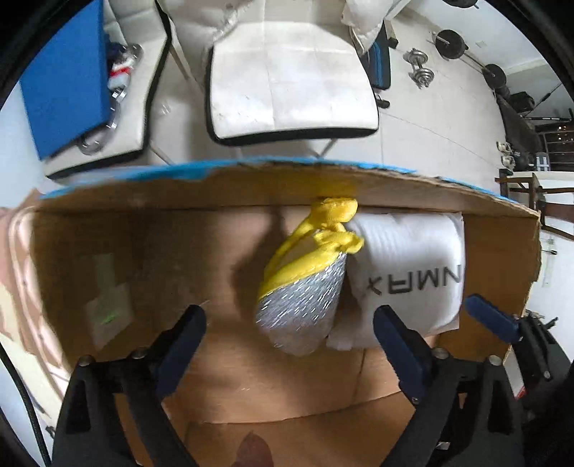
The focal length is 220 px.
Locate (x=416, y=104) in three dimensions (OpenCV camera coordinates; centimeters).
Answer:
(70.6, -76.8, 88.4)

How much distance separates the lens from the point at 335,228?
0.10 m

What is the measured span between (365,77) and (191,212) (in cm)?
57.2

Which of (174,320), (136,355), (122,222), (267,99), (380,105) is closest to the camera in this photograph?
(136,355)

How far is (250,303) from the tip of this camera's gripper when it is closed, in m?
0.04

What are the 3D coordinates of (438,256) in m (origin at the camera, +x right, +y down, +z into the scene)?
(0.099, 0.008, 0.122)

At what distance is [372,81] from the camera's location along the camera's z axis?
747mm

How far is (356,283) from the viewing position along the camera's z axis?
0.14 meters

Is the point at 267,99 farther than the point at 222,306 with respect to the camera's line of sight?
Yes

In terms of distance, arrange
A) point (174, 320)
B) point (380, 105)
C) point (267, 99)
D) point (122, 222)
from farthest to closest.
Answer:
point (380, 105) → point (267, 99) → point (174, 320) → point (122, 222)

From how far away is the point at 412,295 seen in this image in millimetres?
123

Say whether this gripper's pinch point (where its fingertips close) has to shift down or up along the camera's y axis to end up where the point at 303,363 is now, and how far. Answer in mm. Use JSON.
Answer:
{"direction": "down", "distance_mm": 74}

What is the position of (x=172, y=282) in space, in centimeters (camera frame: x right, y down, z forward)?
(-8.7, 2.9, 14.7)

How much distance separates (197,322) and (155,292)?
74mm

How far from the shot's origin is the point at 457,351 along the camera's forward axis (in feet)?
0.58

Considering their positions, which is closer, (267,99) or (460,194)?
(460,194)

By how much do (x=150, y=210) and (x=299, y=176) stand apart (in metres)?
0.12

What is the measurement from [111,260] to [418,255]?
0.19 meters

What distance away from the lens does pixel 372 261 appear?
0.12 meters

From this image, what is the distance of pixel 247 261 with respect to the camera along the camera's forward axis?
0.511 feet

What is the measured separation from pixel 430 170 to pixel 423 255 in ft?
3.72

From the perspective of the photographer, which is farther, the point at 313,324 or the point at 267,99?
the point at 267,99

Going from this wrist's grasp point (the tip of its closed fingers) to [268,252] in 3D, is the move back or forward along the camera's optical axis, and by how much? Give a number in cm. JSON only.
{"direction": "forward", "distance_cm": 2.7}

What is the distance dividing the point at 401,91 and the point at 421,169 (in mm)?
448

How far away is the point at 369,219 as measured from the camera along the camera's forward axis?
130 millimetres

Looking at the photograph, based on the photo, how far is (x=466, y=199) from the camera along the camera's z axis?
0.272 feet

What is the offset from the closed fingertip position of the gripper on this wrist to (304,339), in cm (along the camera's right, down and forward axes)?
(1.1, 2.8, 0.6)
